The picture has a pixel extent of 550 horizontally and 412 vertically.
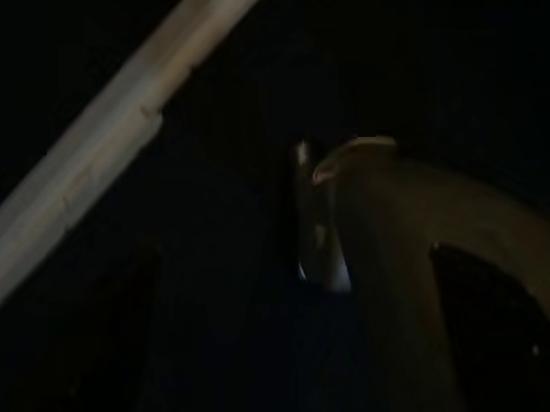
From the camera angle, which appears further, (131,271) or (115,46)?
(115,46)

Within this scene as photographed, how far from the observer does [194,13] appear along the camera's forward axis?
0.579 m

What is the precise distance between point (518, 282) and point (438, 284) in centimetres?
1.8

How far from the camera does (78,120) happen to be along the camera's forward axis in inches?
22.69

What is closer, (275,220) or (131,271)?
(131,271)

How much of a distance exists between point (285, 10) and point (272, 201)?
249 mm

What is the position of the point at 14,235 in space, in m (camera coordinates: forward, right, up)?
(0.572, -0.322, -0.036)

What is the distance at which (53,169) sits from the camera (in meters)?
0.576

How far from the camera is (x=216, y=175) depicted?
2.060 ft

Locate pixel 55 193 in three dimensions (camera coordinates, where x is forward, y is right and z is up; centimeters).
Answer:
(57.8, -27.4, 1.6)

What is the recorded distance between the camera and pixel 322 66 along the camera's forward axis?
624 millimetres

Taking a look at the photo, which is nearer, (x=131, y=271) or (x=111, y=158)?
(x=131, y=271)

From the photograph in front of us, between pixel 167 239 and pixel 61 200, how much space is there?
141 millimetres

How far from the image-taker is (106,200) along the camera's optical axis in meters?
0.595

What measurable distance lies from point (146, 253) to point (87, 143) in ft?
1.740

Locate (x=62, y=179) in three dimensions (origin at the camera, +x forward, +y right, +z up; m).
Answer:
(0.579, -0.265, 0.033)

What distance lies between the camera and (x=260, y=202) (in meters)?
0.646

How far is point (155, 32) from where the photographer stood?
0.576m

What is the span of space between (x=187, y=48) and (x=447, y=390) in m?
0.558

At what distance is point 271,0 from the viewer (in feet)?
1.943

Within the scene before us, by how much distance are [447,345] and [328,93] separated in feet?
1.841
